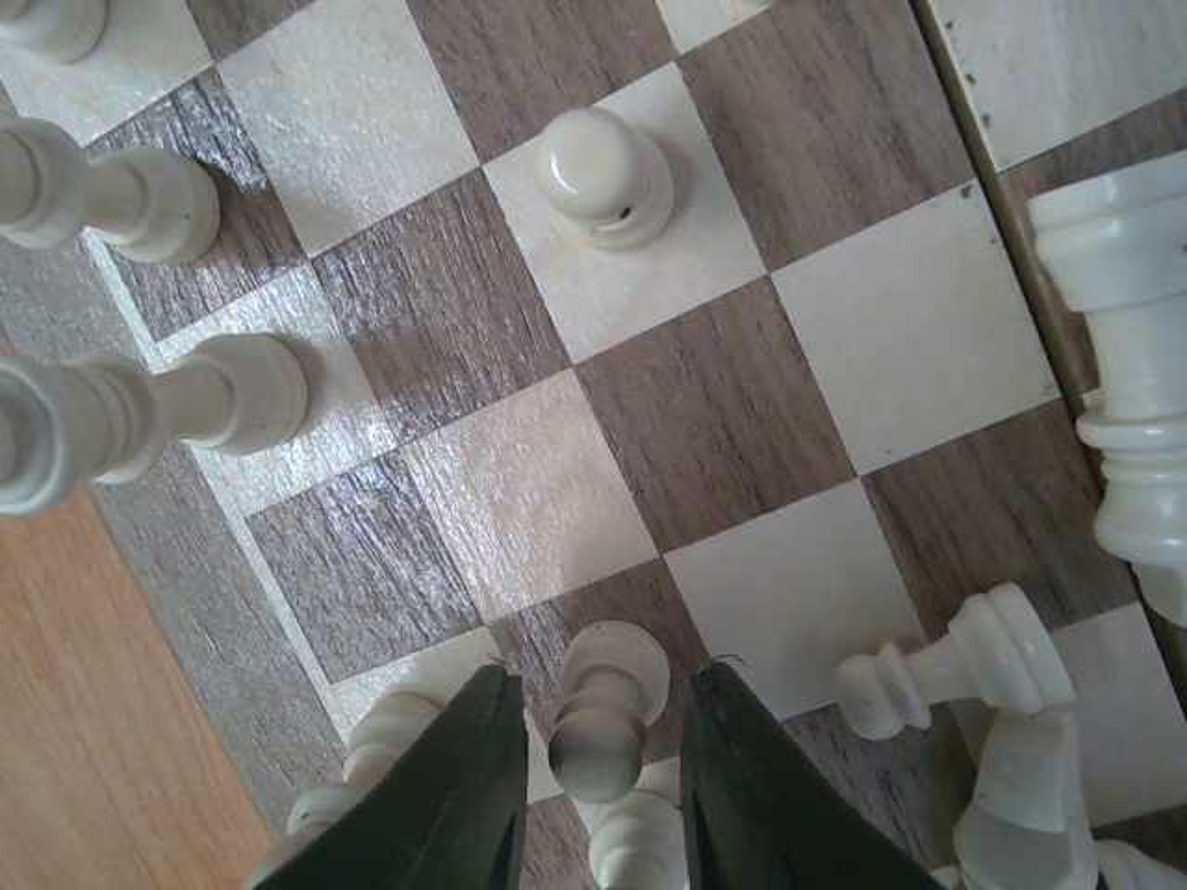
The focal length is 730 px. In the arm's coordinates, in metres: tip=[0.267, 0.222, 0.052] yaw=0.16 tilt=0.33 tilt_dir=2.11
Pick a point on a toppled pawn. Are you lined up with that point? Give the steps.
Toppled pawn: pixel (603, 175)
Going straight down, the gripper lands at: (602, 701)
Error right in the image ≈ 0.002 m
Error up in the image ≈ 0.063 m
Image right, in the arm's axes = (cos(yaw), sin(yaw)) = (cos(0.16), sin(0.16)) = (0.987, 0.159)
Image up, in the arm's axes = (-sin(yaw), cos(yaw)) = (-0.159, 0.987)
Move = error right × image right + error up × image up = 0.002 × (0.987, 0.159) + 0.063 × (-0.159, 0.987) = (-0.008, 0.062) m
Goal = tip + move = (0.267, 0.222) + (-0.008, 0.062) = (0.259, 0.284) m
Distance to move = √((-0.008)² + 0.062²) = 0.063 m
Lined up (within 0.02 m)? 0.063 ≥ 0.02, so no
